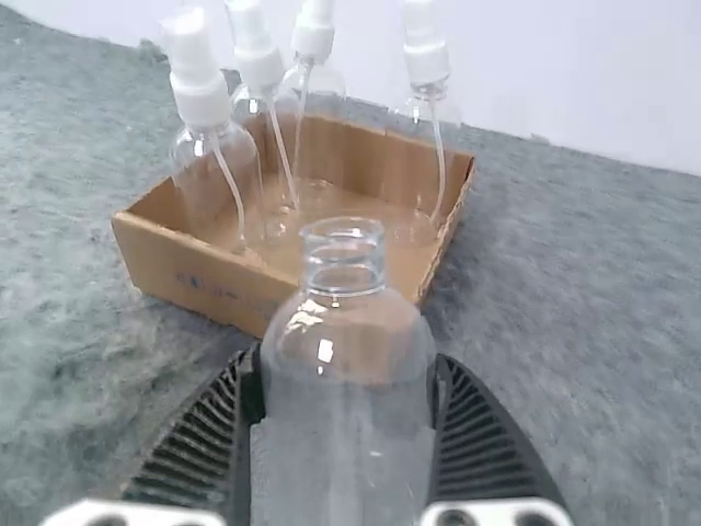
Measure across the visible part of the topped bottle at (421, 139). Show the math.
Real size ≈ 13.5 cm
Edge pixels: (408, 244), (436, 25)
Size in pixels = √((436 - 408)² + (244 - 25)²) = 221 px
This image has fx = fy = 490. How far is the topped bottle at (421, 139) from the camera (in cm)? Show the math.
Distance = focal length · real size / size in pixels = 490 · 13.5 / 221 = 29.9 cm
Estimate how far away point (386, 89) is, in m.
0.459
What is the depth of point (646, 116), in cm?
39.1
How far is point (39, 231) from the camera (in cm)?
31.9
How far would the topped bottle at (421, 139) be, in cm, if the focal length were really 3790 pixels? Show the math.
Distance = focal length · real size / size in pixels = 3790 · 13.5 / 221 = 231.5 cm
